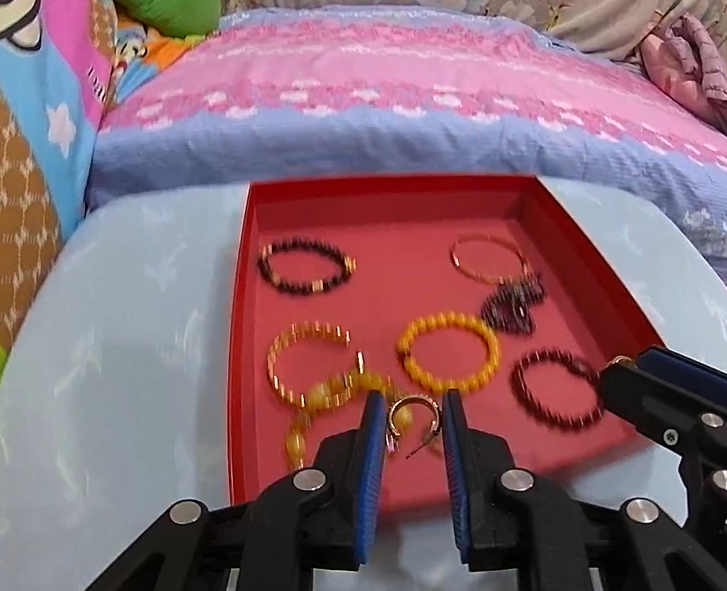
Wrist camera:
Taking depth into account, the surface at <600, 209> and the surface at <497, 44> are 65.5 centimeters apart.
The distance between the lens and the surface at <268, 378> is 23.2 centimeters.
The vector from the surface at <128, 404> to the surface at <311, 195> has a length of 20.0 centimeters.
